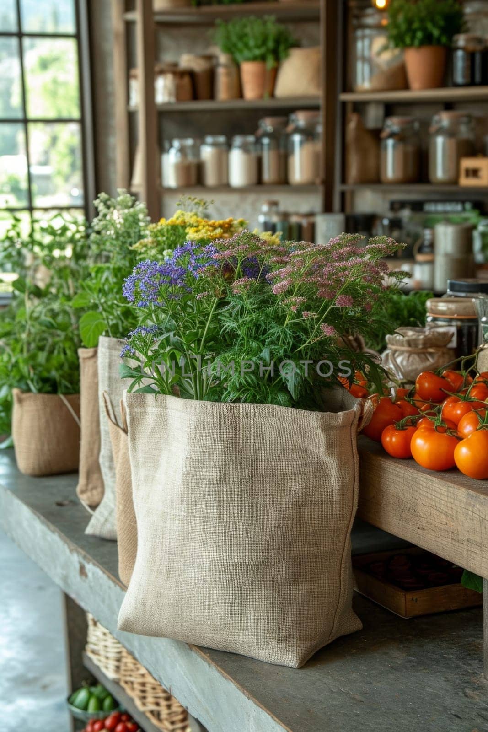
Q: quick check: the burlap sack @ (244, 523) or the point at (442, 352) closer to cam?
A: burlap sack @ (244, 523)
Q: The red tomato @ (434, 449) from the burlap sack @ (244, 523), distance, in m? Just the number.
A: 0.30
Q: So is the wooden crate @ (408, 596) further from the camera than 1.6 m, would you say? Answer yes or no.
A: Yes
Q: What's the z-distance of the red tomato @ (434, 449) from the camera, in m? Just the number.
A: 1.92
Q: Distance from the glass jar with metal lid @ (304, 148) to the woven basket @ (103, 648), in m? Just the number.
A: 2.52
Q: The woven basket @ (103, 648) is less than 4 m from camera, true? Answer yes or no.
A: Yes
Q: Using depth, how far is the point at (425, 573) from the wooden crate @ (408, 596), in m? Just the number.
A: 0.11
